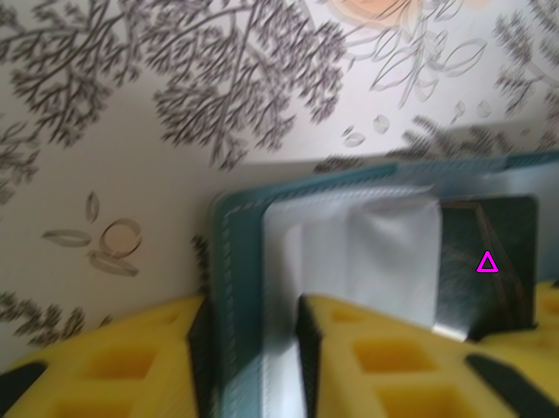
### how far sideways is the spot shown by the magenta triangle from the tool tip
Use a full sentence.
The left-right offset of the spot shown by the magenta triangle with respect to the end effector is 6.6 centimetres to the right.

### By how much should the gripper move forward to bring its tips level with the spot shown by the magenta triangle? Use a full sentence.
Along where the gripper points, the separation between its tips and the spot shown by the magenta triangle is 2.5 centimetres.

